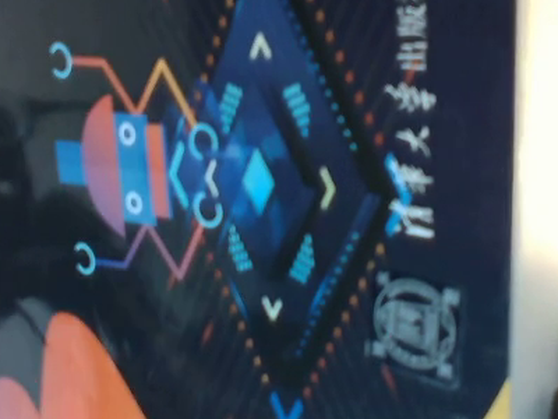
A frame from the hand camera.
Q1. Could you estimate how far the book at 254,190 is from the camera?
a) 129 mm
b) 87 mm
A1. a) 129 mm

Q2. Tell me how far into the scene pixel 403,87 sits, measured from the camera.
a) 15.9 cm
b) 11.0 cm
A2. b) 11.0 cm

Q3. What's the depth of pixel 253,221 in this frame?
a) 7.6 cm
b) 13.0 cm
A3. b) 13.0 cm

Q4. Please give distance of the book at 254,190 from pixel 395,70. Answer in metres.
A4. 0.031 m

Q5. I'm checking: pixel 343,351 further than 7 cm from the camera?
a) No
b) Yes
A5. b) Yes

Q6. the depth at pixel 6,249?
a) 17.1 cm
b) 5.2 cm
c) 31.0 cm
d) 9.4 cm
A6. a) 17.1 cm

